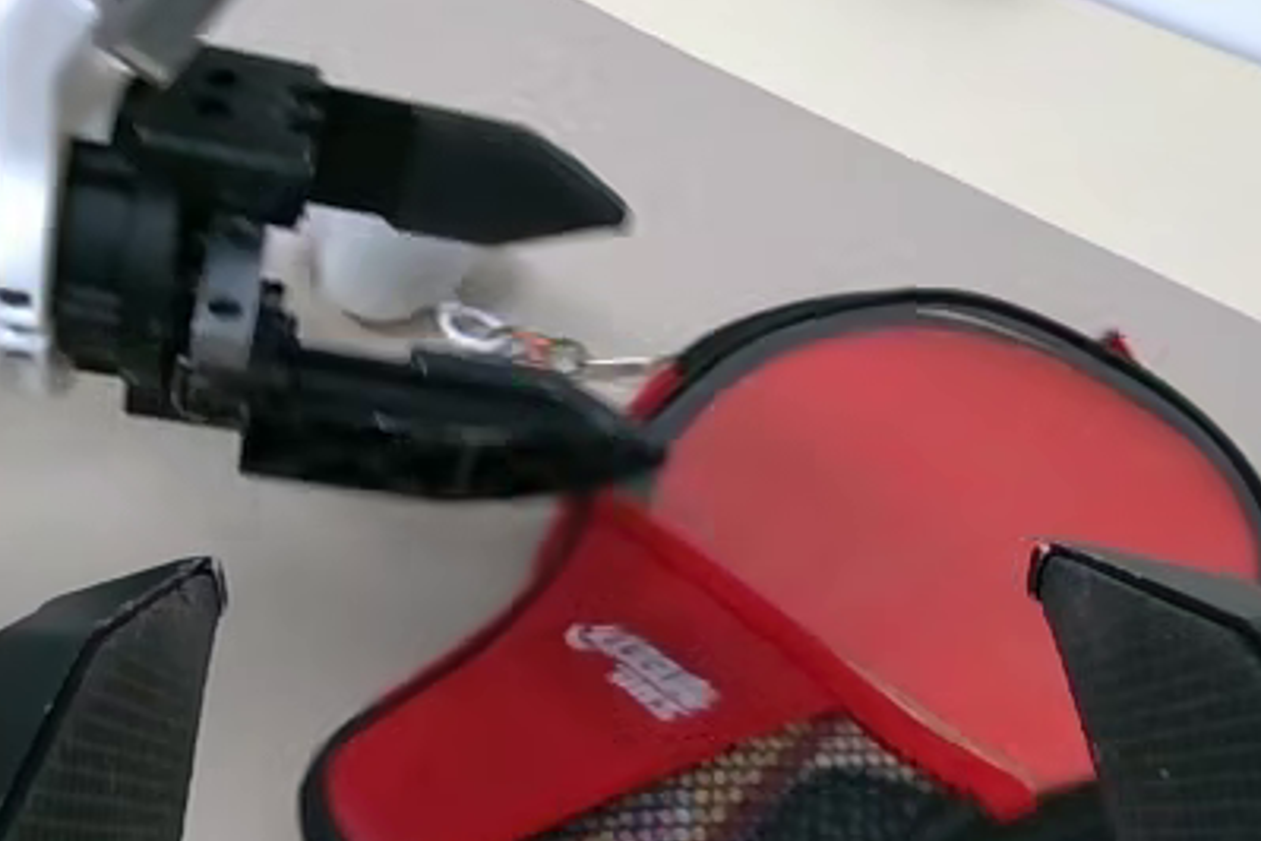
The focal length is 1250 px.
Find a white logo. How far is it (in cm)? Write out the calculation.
Pixel: (652, 668)
Edge pixels: (572, 626), (698, 710)
Size in pixels = √((698 - 572)² + (710 - 626)²) = 151 px
Physical size ≈ 3.6 cm
Depth = focal length × physical size / size in pixels = 1250 × 3.6 / 151 = 29.8 cm
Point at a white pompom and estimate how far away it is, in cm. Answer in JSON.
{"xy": [383, 263], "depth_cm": 38.3}
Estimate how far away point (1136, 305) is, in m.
0.429
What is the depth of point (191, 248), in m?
0.230
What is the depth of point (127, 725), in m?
0.082
